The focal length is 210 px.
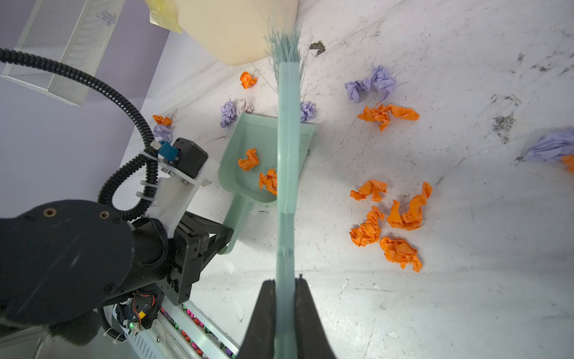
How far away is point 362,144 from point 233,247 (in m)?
0.223

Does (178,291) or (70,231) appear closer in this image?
(70,231)

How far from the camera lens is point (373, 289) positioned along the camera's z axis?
0.228 meters

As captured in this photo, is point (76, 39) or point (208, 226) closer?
point (208, 226)

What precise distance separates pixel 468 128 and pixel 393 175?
0.084 meters

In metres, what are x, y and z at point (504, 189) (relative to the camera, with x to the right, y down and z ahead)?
(0.202, 0.009, 0.196)

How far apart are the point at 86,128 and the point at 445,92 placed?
770mm

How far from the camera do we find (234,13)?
0.291 metres

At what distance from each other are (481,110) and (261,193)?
27.7cm

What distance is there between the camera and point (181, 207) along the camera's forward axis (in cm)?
20.8

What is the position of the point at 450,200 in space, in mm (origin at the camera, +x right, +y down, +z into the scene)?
(165, 20, 213)

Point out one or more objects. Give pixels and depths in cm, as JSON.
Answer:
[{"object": "green brush", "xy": [288, 147], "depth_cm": 9.1}]

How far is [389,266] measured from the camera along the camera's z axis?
0.740 ft

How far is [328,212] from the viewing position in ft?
0.877

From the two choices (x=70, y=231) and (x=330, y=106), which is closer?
(x=70, y=231)

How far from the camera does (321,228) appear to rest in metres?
0.267

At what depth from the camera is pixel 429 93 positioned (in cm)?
24.2

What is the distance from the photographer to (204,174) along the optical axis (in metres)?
0.219
